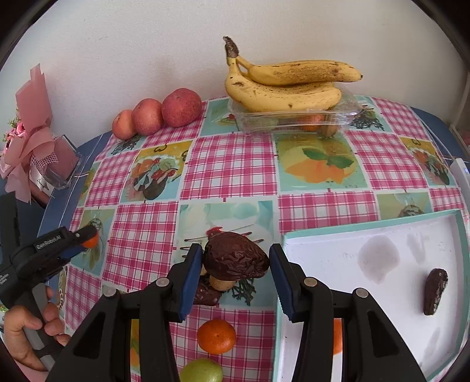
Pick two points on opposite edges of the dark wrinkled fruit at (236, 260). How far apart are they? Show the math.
Physical span: about 3.1 cm
Edge pixels: (236, 233), (236, 280)
Span in the image = 280 - 233 = 47 px
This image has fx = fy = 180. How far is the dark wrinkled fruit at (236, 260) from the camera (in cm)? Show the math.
Distance = focal length * physical span / span in the image = 180 * 3.1 / 47 = 11.9 cm
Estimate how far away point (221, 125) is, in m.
0.296
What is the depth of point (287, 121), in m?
0.208
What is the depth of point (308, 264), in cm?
16.1
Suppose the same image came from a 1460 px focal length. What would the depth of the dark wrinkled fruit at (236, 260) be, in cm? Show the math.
Distance = focal length * physical span / span in the image = 1460 * 3.1 / 47 = 96.3 cm
